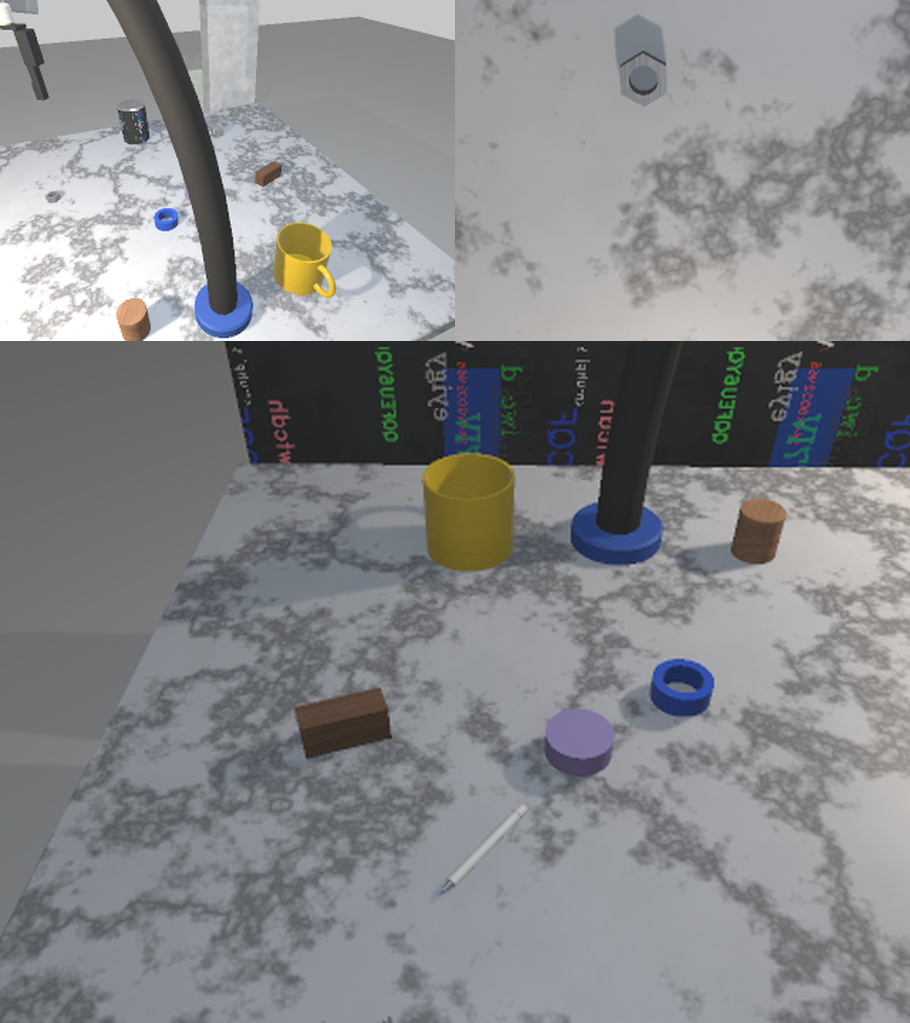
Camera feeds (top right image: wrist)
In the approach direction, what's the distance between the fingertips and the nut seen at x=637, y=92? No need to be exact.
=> approximately 9 inches
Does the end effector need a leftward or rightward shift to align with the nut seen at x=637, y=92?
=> left
